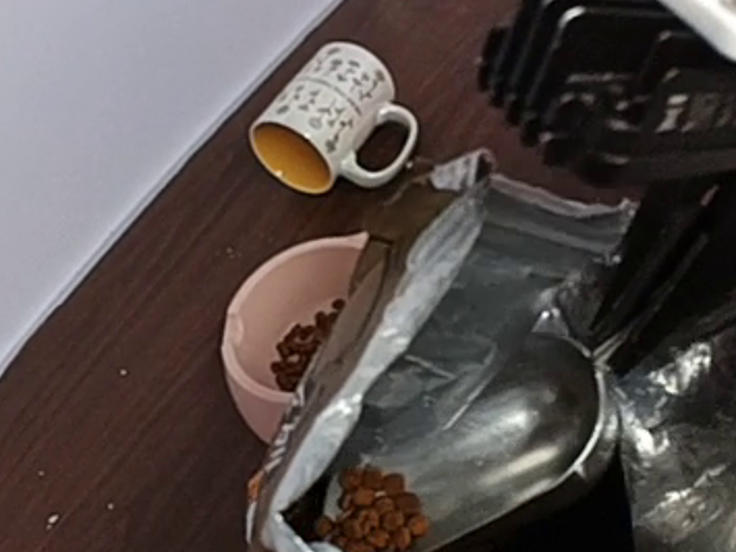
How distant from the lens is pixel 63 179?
25.32 inches

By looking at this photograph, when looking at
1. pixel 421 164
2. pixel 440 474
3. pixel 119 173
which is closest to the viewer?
pixel 440 474

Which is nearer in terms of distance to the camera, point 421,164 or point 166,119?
point 421,164

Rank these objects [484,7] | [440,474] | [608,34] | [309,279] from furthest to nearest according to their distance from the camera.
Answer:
[484,7], [309,279], [440,474], [608,34]

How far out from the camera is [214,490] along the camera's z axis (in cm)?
46.5

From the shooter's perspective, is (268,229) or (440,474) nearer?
(440,474)

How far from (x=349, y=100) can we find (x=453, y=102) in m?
0.122

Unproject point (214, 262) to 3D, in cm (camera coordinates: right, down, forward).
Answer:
(-13.7, -1.2, 61.3)

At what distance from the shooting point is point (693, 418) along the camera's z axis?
19.6 cm

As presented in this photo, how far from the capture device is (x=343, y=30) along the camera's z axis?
81.3 cm

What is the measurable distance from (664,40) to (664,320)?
0.104 meters

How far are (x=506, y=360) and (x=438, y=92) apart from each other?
509 mm

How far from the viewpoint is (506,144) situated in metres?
0.598

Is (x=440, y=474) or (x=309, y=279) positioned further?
(x=309, y=279)

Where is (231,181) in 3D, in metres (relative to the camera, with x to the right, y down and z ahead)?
(-0.136, -0.094, 0.682)

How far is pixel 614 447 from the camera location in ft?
0.637

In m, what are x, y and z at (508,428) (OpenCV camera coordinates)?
(0.046, 0.050, 0.220)

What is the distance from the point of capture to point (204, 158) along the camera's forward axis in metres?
0.723

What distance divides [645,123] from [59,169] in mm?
648

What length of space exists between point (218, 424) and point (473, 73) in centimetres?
41.8

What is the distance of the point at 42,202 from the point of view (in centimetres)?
63.1

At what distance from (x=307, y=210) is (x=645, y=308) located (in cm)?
46.1

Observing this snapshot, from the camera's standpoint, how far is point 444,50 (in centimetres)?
71.8
